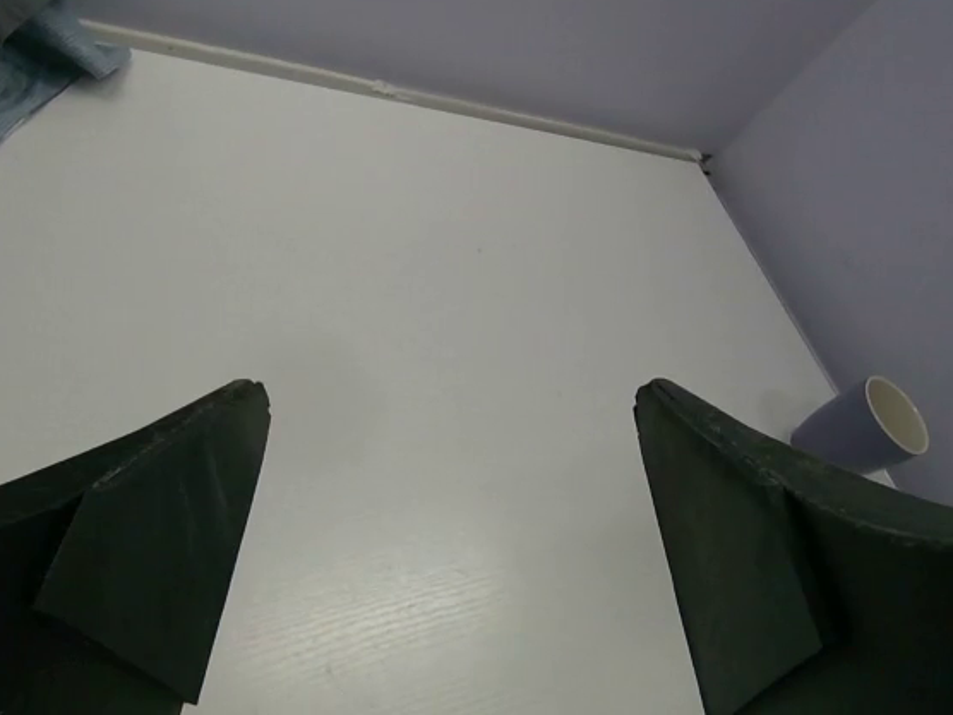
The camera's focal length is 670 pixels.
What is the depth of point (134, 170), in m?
0.49
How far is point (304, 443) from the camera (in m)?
0.43
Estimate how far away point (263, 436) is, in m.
0.15
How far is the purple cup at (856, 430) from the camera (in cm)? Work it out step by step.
Real size ≈ 7.7 cm
Opposite edges: (836, 396), (878, 468)
Size in the image = √((878 - 836)² + (468 - 396)²) = 83 px
Distance = focal length × real size / size in the image = 670 × 7.7 / 83 = 62.2 cm
